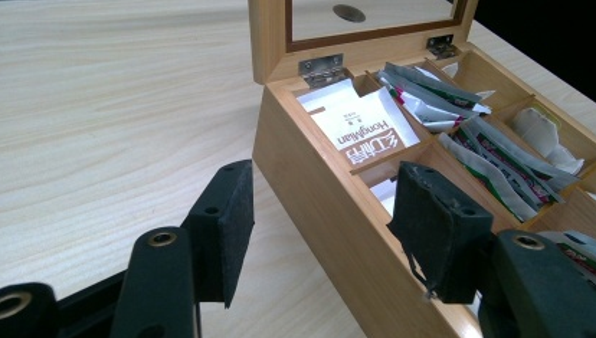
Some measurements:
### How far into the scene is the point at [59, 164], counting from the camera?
212 mm

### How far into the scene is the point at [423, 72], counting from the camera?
228 mm

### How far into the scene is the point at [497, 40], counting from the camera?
504 mm

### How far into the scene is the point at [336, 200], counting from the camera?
169 mm

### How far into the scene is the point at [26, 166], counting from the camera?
207 mm

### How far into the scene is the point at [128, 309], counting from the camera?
50 mm

